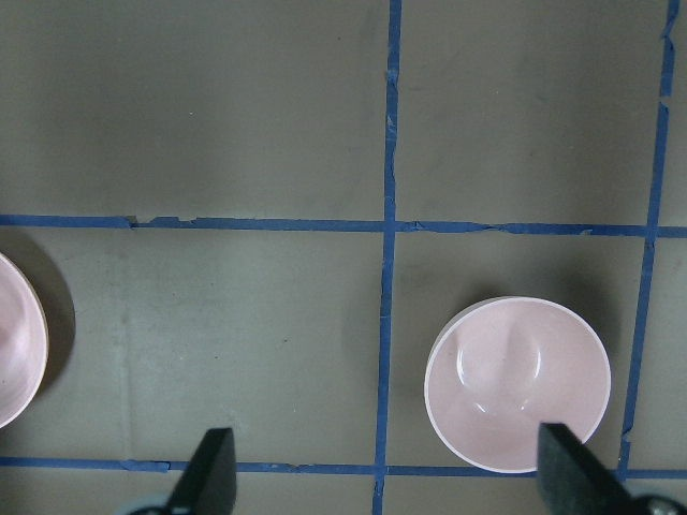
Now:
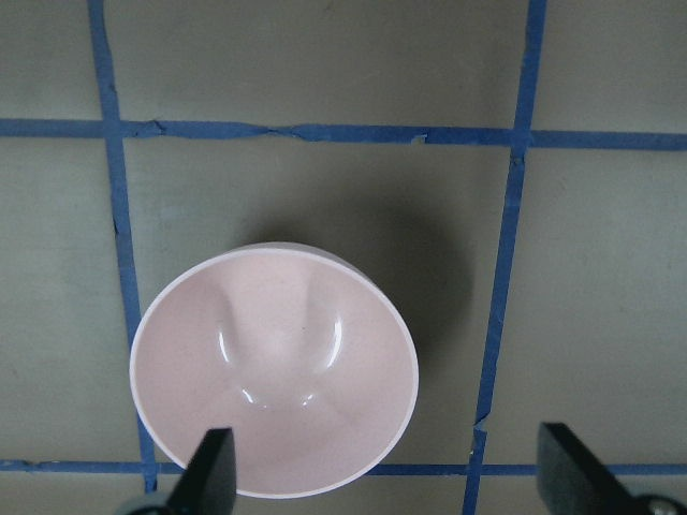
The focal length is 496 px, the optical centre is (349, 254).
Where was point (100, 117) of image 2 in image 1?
[382, 219]
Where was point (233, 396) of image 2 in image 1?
[456, 409]
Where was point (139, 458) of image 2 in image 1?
[373, 462]
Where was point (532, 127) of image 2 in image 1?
[659, 224]
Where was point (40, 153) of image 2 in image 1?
[341, 242]
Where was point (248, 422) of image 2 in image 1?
[469, 428]
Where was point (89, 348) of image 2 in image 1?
[350, 375]
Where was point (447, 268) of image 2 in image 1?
[603, 318]
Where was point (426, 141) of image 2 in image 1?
[590, 233]
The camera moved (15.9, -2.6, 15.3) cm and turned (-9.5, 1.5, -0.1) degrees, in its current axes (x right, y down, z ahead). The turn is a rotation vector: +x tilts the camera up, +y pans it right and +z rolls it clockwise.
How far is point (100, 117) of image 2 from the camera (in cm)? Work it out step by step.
In image 1: (382, 219)
Lens distortion: small
With the camera's turn undone = (382, 219) rotated by (9.5, -1.5, 0.1) degrees = (370, 135)
Shift in x = 370 − 100 = 270 px
Pixels from centre = 370 − 349 = 21 px
Depth = (focal length × move right − pixels from centre × move ahead) / shift = (496 × 15.9 − 21 × 15.3) / 270 = (7886.4 − 321.3) / 270 = 7565.1 / 270 = 28.0 cm
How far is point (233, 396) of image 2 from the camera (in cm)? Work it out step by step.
In image 1: (456, 409)
Lens distortion: small
With the camera's turn undone = (456, 409) rotated by (9.5, -1.5, 0.1) degrees = (439, 322)
Shift in x = 439 − 233 = 206 px
Pixels from centre = 439 − 349 = 90 px
Depth = (focal length × move right − pixels from centre × move ahead) / shift = (496 × 15.9 − 90 × 15.3) / 206 = (7886.4 − 1377) / 206 = 6509.4 / 206 = 31.6 cm
